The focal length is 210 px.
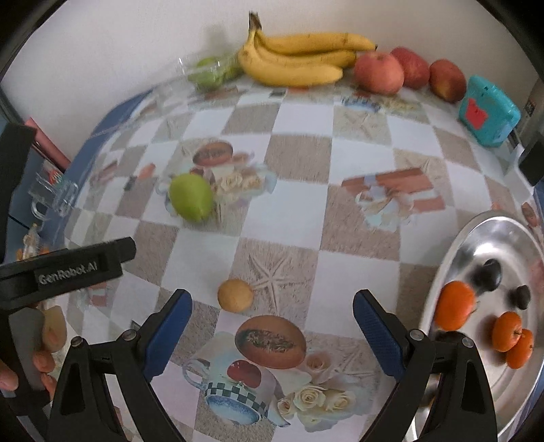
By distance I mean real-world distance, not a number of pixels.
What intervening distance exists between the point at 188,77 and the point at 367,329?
1.331 feet

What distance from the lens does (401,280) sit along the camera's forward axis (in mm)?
134

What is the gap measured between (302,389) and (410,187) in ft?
0.631

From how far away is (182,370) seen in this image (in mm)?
136

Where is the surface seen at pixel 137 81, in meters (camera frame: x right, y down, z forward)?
(-0.382, -0.434, 0.382)

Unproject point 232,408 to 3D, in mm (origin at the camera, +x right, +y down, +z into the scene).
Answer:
(-30, 136, 118)

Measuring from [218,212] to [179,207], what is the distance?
0.037 metres

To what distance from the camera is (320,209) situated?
169mm

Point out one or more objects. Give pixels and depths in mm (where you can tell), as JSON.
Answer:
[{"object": "steel bowl", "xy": [476, 245]}, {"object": "small round tan fruit", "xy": [235, 295], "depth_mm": 135}]

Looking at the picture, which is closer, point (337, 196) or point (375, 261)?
point (375, 261)

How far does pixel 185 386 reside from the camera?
0.130 m

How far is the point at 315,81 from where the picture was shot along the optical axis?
0.225m

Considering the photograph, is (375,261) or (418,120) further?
(418,120)

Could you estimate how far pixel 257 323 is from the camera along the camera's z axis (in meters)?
0.144

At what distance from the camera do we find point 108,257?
9.1 centimetres

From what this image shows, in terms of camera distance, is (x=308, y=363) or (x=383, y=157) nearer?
(x=308, y=363)

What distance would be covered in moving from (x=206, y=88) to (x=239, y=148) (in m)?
0.192

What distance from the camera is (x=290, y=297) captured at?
0.484 ft
